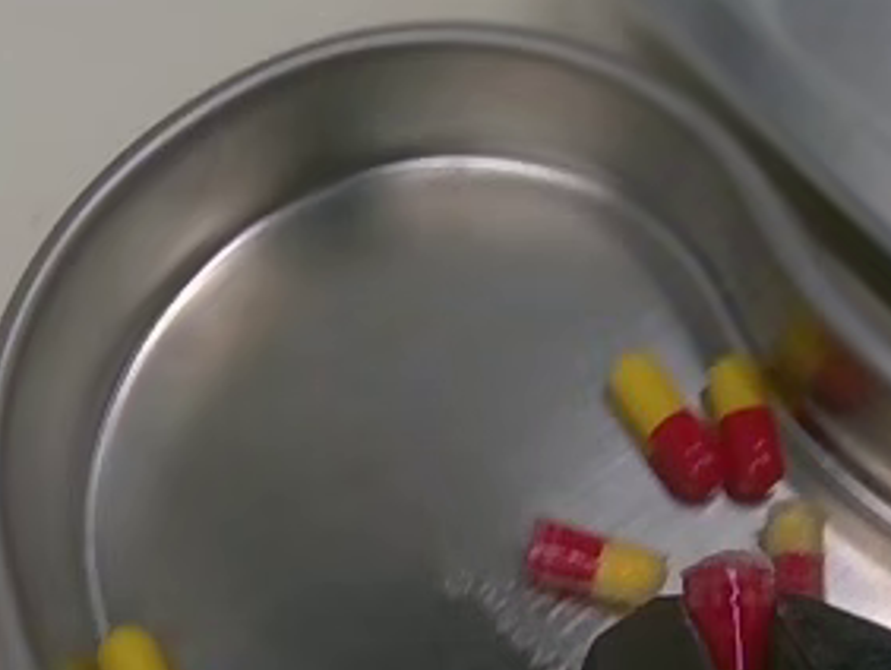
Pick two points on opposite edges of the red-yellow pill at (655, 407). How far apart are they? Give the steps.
True span ≈ 2.3 cm
Opposite edges: (623, 354), (708, 495)
Span in pixels = √((708 − 623)² + (495 − 354)²) = 165 px
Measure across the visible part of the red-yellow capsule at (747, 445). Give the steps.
True span ≈ 2.0 cm
Opposite edges: (729, 359), (760, 501)
Span in pixels = √((760 − 729)² + (501 − 359)²) = 145 px
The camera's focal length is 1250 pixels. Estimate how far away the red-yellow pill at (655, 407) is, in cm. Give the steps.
Depth = focal length × true span ÷ span in pixels = 1250 × 2.3 ÷ 165 = 17.4 cm
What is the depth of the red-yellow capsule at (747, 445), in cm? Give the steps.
Depth = focal length × true span ÷ span in pixels = 1250 × 2.0 ÷ 145 = 17.2 cm
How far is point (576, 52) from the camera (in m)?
0.172
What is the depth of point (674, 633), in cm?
9.0
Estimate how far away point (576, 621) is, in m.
0.154
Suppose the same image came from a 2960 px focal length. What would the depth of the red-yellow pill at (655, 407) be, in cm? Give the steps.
Depth = focal length × true span ÷ span in pixels = 2960 × 2.3 ÷ 165 = 41.3 cm
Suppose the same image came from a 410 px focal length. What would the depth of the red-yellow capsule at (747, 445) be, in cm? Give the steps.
Depth = focal length × true span ÷ span in pixels = 410 × 2.0 ÷ 145 = 5.7 cm
